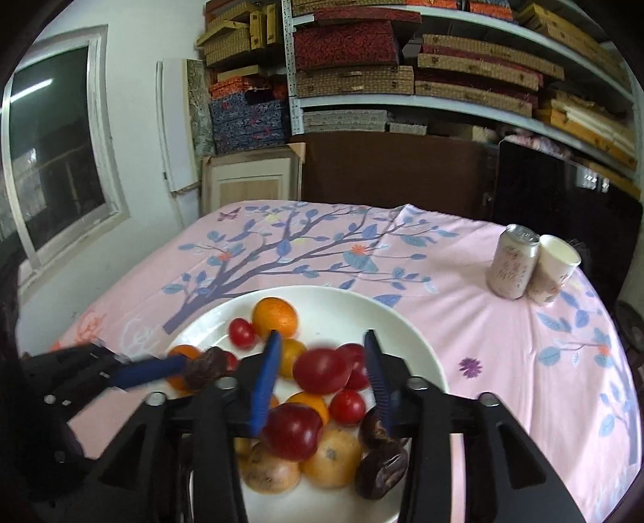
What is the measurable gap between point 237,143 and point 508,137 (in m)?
1.424

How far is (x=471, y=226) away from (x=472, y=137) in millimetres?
689

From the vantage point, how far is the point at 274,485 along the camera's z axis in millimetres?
110

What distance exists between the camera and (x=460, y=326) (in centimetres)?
25.1

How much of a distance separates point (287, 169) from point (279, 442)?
1.149 meters

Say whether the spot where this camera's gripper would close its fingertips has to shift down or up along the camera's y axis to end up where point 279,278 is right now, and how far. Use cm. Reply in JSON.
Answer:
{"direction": "up", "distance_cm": 3.0}

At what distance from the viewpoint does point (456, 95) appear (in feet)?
2.297

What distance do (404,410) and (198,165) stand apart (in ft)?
5.274

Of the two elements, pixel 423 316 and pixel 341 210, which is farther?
pixel 341 210

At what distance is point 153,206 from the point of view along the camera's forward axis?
3.550 feet

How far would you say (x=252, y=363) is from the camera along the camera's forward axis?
0.090m

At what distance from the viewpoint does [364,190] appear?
1.057 metres

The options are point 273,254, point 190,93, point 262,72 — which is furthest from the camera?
point 262,72

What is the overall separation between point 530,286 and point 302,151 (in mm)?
1047

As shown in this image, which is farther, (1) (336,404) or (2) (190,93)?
(2) (190,93)

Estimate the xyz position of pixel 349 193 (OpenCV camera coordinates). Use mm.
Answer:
(119, -368, 1088)

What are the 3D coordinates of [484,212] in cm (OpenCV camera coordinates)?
(69.3, -26.8, 88.4)

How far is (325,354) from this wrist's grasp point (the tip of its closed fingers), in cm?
4.3

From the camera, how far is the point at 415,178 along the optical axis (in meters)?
0.948

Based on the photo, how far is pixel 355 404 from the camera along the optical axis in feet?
0.521

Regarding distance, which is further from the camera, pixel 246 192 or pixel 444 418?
pixel 246 192

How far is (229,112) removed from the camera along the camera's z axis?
1.160 m

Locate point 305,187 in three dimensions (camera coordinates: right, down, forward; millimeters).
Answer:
(-90, -418, 1145)

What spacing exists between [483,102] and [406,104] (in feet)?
1.107

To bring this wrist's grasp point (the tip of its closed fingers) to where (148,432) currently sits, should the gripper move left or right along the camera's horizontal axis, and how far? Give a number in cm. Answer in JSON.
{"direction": "left", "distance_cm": 5.1}

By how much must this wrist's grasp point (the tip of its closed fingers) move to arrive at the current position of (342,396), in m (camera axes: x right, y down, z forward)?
(0.012, 0.052, 0.035)

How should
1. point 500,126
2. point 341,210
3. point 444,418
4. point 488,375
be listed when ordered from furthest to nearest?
1. point 500,126
2. point 341,210
3. point 488,375
4. point 444,418
